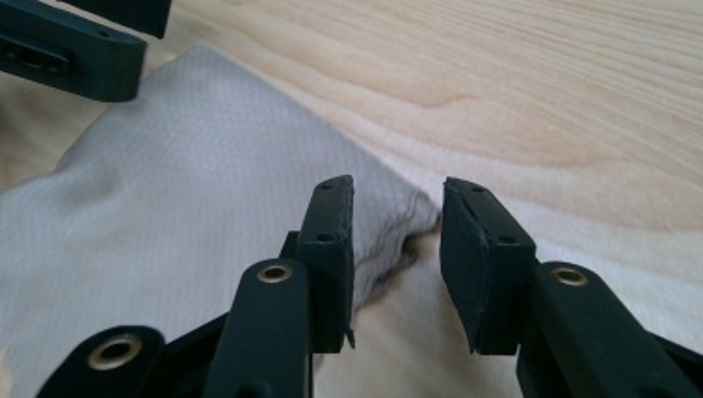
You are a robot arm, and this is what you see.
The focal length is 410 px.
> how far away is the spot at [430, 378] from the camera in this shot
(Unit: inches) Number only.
4.1
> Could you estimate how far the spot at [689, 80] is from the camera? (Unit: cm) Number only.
13.2
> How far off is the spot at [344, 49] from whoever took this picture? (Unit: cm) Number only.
17.5
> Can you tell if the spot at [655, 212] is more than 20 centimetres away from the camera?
No.
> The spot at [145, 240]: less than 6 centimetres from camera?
No.
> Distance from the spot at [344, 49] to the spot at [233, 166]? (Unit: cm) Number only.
7.1
